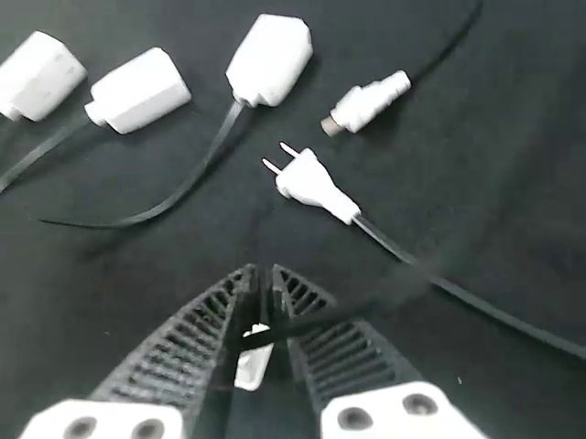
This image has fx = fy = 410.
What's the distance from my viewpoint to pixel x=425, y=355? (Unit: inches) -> Roughly 6.6 inches.
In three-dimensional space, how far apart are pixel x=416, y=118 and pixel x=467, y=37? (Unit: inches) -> Roughly 2.5 inches.
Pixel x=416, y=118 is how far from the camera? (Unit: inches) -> Roughly 8.7 inches.
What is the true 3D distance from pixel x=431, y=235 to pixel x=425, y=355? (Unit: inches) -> Roughly 2.1 inches.
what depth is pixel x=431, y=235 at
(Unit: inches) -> Roughly 7.5 inches.
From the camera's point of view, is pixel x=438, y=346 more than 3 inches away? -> Yes.
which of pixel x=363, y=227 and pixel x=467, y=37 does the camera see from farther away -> Pixel x=467, y=37.
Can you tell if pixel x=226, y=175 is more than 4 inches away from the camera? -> Yes.
